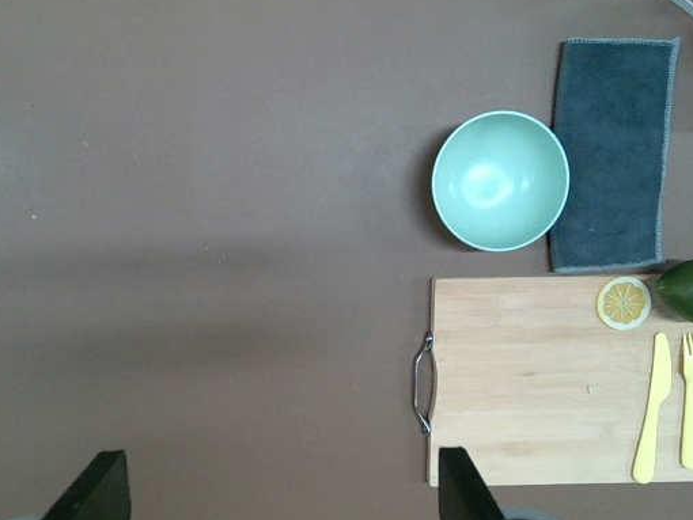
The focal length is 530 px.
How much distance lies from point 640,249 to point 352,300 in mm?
315

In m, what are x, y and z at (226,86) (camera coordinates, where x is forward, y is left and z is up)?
(0.530, 0.123, 0.177)

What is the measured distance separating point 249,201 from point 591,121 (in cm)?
36.5

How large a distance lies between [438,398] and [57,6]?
564 millimetres

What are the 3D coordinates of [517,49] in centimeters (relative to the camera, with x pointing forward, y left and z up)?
(54.7, -17.4, 21.6)

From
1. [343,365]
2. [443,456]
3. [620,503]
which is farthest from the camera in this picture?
[620,503]

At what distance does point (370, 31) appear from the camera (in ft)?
1.752

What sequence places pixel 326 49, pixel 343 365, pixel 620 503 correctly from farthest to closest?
pixel 620 503, pixel 343 365, pixel 326 49

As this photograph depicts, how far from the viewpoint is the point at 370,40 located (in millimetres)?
535

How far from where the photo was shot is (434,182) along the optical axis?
509 mm

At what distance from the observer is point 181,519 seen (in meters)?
0.584

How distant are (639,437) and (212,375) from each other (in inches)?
18.88

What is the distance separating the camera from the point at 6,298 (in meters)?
0.540

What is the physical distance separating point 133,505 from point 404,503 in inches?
12.11

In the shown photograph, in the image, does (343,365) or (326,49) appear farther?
(343,365)

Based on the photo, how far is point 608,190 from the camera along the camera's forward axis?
56.9 centimetres

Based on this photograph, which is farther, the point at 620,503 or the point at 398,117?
the point at 620,503

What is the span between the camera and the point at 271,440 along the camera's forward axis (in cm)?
58.0

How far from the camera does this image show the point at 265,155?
21.32 inches

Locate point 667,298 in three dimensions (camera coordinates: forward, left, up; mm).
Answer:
(541, -322, -38)

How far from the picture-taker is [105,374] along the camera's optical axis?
55.7cm

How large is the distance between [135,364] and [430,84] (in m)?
0.431

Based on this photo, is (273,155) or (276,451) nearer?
(273,155)
